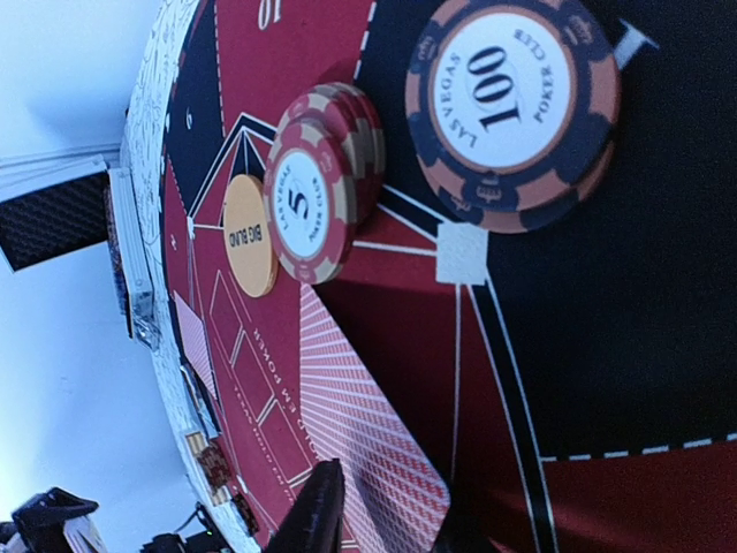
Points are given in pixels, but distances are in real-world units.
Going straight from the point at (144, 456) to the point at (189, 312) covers 27.0 inches.
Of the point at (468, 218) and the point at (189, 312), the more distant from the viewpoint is the point at (189, 312).
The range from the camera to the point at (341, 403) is 4.3 inches.
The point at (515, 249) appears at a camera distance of 2.6 inches.
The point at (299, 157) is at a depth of 3.5 inches.
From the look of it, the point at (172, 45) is 9.3 inches from the camera.
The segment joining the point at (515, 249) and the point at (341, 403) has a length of 2.8 inches.
